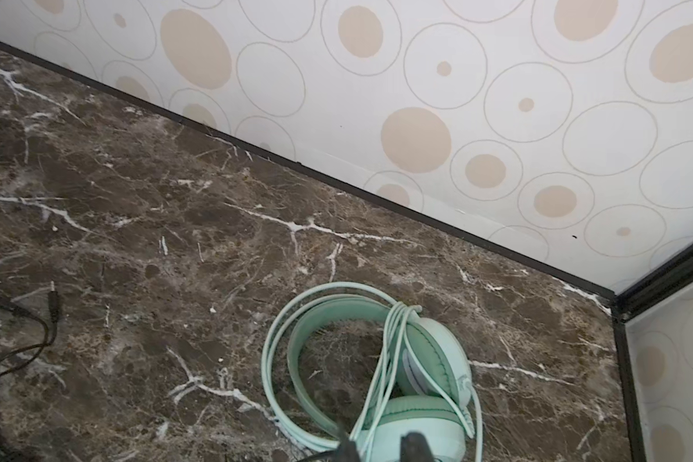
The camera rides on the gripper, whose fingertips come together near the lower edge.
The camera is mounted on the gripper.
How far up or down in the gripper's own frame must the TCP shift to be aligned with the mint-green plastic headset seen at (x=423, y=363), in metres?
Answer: 0.192 down
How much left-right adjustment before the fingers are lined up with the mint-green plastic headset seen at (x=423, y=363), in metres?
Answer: 0.044 right
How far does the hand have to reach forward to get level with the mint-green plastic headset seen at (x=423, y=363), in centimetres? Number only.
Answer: 22.6
